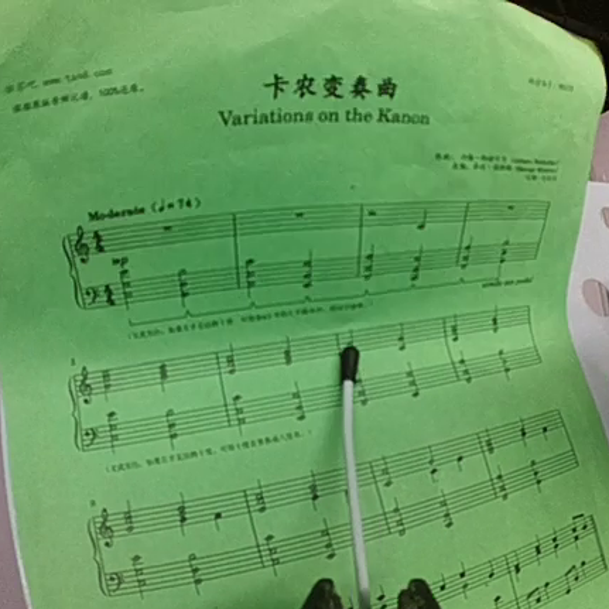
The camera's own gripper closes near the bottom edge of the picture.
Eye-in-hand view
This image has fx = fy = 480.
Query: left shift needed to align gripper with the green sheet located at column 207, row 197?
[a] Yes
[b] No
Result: [a] Yes
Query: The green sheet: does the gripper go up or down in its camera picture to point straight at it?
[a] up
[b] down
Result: [a] up
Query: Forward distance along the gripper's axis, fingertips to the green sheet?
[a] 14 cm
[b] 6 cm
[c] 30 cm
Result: [b] 6 cm
